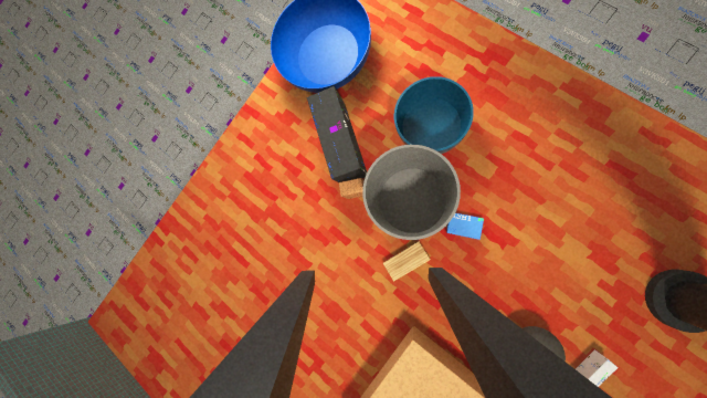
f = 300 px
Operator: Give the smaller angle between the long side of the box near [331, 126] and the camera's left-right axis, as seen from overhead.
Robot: 72 deg.
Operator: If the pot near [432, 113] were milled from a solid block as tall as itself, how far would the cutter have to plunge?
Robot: 0.062 m.
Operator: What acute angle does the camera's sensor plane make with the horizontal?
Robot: 13 deg.
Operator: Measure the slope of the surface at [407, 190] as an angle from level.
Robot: 0 deg.
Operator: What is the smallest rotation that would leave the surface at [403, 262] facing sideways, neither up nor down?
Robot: 90 deg.
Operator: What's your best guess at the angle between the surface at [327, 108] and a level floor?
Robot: 0 deg.
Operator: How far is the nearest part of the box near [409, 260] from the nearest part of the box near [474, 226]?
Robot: 0.049 m.
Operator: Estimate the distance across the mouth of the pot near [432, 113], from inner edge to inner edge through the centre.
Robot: 0.121 m.
